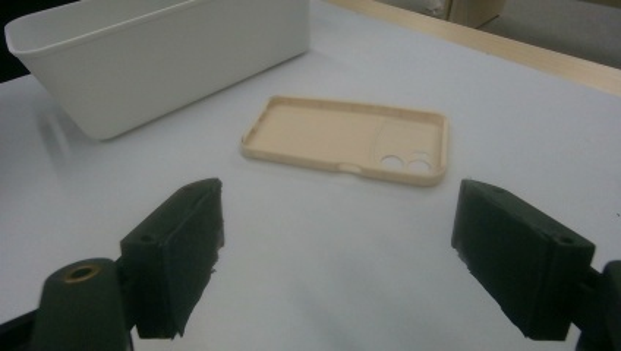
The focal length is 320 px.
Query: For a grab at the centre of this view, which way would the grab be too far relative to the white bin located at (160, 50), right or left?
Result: right
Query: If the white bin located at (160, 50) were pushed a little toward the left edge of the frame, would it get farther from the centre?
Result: yes
